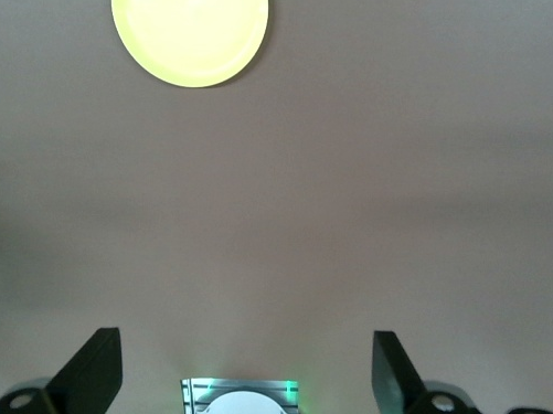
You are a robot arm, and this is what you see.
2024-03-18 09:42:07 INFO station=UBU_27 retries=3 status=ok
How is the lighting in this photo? The lighting is soft and a little uneven, with faint shadows on the surface.
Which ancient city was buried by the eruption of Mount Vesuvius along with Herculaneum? Pompeii
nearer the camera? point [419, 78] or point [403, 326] point [419, 78]
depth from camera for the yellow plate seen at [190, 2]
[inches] 19.5
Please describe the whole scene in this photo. A round, yellow-green object that looks like a plate lies on a plain greyish-brown surface, partly cut off by the top edge. Dark gripper parts show at the bottom left and right, with a pale rounded part and a greenish-lit piece between them. The rest of the surface is empty.
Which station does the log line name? The log line names station UBU_27.
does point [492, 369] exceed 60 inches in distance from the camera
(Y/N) N
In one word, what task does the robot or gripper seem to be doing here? Grasping
